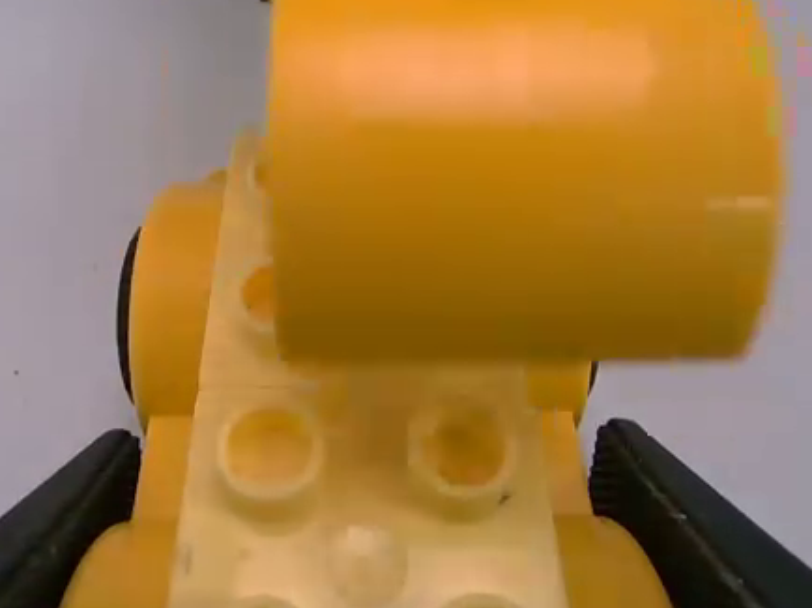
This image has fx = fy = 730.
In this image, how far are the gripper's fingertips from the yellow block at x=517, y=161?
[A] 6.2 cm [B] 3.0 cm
[A]
